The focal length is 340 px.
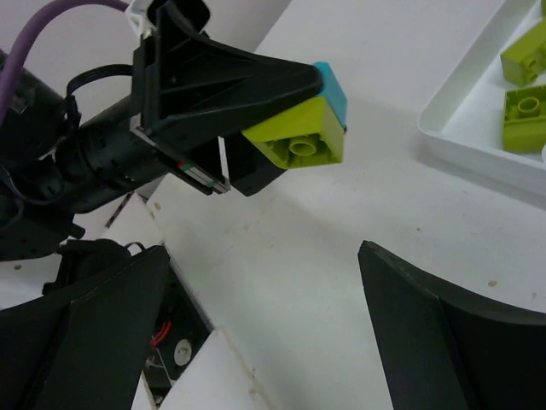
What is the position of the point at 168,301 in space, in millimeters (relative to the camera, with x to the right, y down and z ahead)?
(-139, 123, 441)

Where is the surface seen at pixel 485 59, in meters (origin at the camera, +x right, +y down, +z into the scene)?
(0.192, -0.135, 0.305)

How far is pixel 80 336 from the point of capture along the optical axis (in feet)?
0.273

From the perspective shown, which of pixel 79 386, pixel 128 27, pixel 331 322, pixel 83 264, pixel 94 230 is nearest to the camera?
pixel 79 386

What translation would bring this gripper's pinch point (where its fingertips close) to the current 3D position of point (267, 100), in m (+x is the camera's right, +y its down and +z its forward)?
(0.002, -0.069, 0.007)

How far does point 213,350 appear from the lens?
14.69 inches

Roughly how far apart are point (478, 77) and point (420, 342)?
311 mm

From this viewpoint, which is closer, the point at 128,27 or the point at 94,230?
the point at 128,27

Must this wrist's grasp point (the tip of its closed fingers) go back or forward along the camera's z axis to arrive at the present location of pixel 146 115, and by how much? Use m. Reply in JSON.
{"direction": "forward", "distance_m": 0.018}

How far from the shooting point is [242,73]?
0.169 m

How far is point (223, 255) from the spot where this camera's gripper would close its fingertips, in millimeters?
295

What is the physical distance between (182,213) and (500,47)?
0.454 metres

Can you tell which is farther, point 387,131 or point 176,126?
point 387,131

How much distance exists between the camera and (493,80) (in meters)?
0.305

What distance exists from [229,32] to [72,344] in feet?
2.252

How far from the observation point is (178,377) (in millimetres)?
388

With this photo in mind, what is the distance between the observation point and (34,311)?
0.254 feet

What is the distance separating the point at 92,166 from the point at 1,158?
0.051 meters

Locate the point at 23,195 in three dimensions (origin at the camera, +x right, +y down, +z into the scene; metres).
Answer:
(-0.167, -0.008, 0.221)

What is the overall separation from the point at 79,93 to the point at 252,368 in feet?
1.727

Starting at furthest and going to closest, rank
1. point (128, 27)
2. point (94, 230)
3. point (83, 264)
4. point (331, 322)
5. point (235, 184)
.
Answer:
1. point (94, 230)
2. point (128, 27)
3. point (83, 264)
4. point (331, 322)
5. point (235, 184)

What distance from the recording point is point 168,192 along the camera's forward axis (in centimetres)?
59.5

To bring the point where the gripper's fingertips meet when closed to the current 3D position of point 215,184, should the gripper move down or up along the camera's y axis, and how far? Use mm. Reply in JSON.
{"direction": "up", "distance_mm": 34}

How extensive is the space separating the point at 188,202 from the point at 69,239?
20.5cm

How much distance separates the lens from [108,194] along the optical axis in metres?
0.237

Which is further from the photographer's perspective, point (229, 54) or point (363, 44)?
point (363, 44)

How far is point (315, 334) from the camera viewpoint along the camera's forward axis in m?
0.310
